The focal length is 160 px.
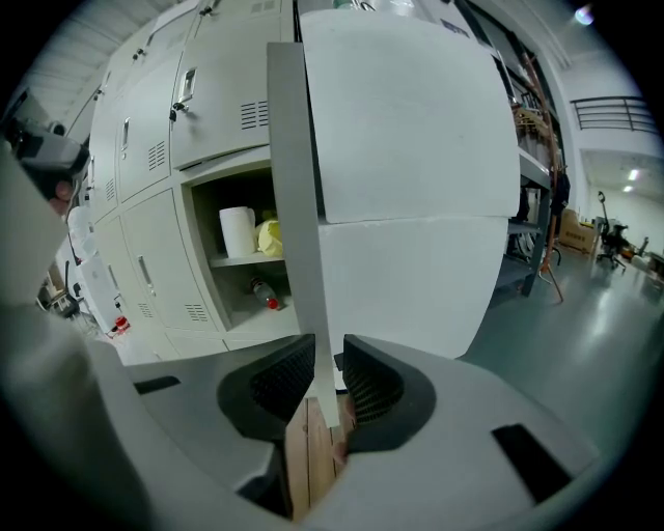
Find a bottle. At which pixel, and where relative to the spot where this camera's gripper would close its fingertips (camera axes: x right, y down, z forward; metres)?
[261,292], offset (-0.236, 0.059, 0.416)

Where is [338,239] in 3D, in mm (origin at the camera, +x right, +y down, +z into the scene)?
(14, -39, 267)

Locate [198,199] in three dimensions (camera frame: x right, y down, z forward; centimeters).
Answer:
(-35.4, -16.6, 33.1)

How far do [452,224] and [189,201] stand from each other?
599 mm

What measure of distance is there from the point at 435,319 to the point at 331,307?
10.99 inches

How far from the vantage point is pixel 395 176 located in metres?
0.241

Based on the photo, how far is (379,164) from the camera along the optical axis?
0.767 ft

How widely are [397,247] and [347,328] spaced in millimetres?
201

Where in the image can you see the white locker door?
[223, 88]

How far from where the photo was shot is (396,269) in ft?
0.964

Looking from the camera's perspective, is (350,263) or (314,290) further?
(350,263)

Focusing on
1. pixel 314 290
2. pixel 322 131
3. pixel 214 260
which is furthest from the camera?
pixel 214 260

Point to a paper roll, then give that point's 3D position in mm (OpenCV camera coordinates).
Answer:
(238,230), at (-247, -82, 378)

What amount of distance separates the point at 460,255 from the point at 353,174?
29.1 cm

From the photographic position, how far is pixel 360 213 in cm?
26.2

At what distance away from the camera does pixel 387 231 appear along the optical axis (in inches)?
10.50

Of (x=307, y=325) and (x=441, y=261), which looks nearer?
(x=307, y=325)

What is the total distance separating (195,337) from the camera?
1.317 feet

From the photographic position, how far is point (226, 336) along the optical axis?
0.408 m

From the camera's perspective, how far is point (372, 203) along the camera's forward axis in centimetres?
25.7
